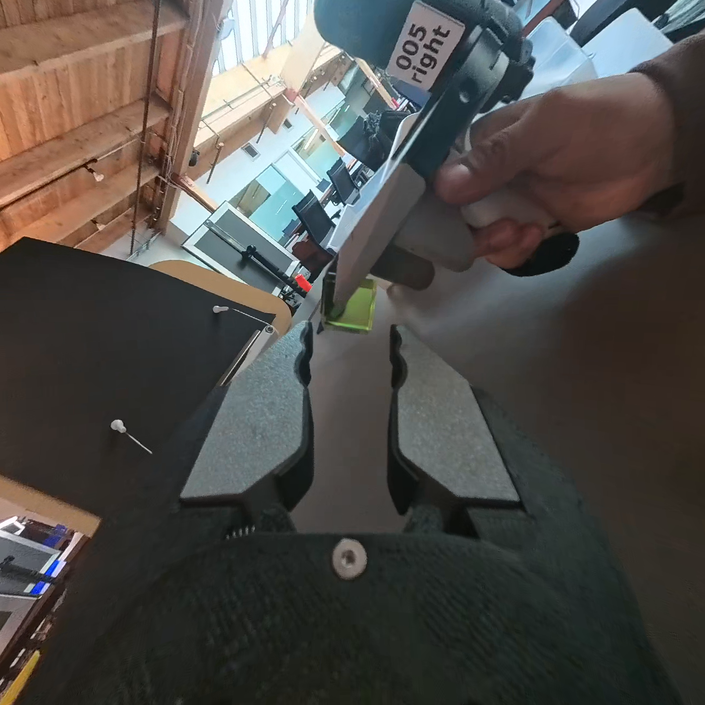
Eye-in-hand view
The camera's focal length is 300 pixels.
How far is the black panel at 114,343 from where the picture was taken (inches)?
14.6 inches
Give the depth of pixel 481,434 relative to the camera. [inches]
3.0 inches
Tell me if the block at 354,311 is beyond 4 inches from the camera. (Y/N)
Y
